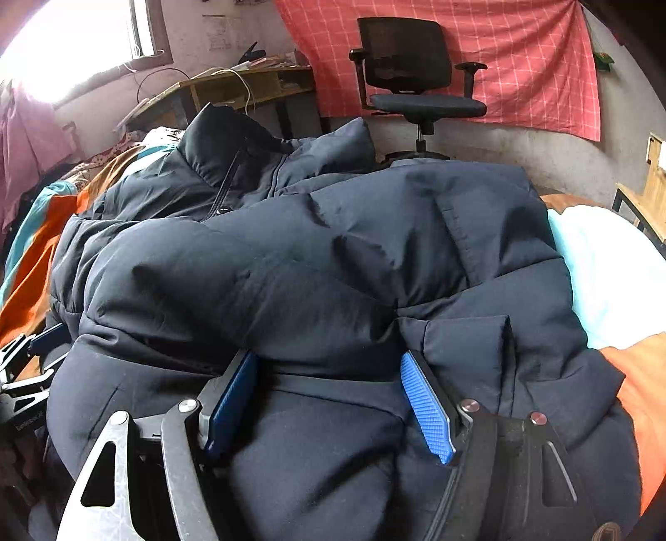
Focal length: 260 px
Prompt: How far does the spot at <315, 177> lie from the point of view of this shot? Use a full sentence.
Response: The camera sees the spot at <315, 177> at a depth of 22.3 cm.

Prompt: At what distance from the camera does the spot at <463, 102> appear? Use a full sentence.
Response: Looking through the camera, the spot at <463, 102> is about 72.3 cm away.

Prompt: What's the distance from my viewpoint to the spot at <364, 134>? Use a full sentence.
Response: The spot at <364, 134> sits 25.1 cm from the camera.

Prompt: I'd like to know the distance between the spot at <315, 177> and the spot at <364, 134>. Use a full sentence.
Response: The distance separating the spot at <315, 177> and the spot at <364, 134> is roughly 9.3 cm.

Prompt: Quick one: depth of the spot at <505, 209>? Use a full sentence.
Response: The spot at <505, 209> lies at roughly 12.0 cm from the camera.

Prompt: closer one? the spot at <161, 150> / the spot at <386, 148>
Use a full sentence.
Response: Between the spot at <161, 150> and the spot at <386, 148>, the one more in the foreground is the spot at <161, 150>.

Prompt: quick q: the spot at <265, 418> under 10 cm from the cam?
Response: Yep.

